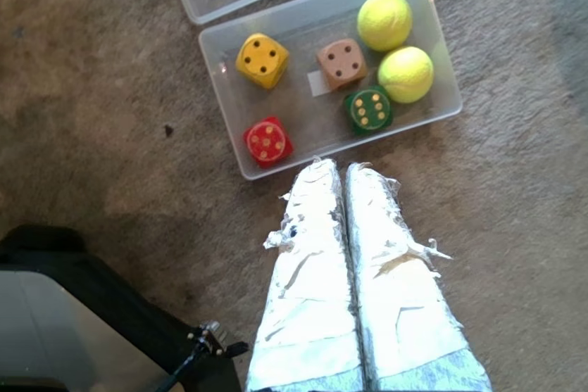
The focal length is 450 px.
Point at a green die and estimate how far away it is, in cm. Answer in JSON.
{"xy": [367, 105], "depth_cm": 54.4}
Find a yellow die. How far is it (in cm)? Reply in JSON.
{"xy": [261, 61], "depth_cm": 53.9}
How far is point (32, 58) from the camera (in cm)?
59.9
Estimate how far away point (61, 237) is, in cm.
59.6
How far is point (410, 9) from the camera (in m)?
0.54
